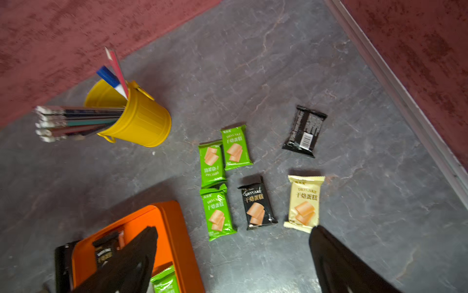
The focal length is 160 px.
> Sweeping a vertical line from the image's left edge toward its right, would it reach the cream DRYCAKE packet @ (303,219) before the green packet @ (217,213)?
no
> Suppose the cream DRYCAKE packet @ (303,219) is to be moved into the green packet @ (217,213)'s column of the photo. Is the needed shift toward the right?
no
> Would shifting the gripper to the right, as the camera sees it, shrink its sideways misalignment with the black cookie packet @ (301,141)?
yes
